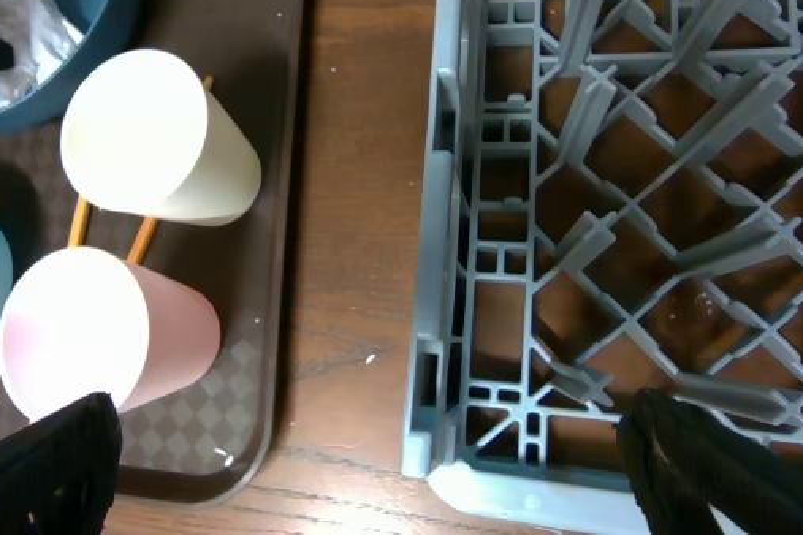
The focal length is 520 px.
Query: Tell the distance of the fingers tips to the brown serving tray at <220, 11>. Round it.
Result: 31 cm.
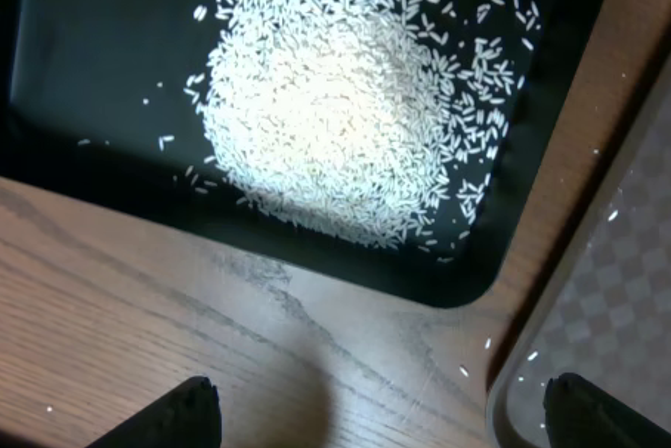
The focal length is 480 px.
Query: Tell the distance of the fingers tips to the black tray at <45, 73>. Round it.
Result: 25 cm.
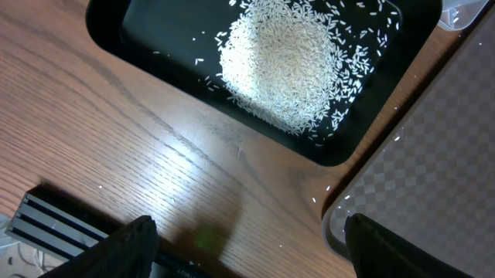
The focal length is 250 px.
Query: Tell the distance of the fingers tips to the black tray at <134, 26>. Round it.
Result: 24 cm.
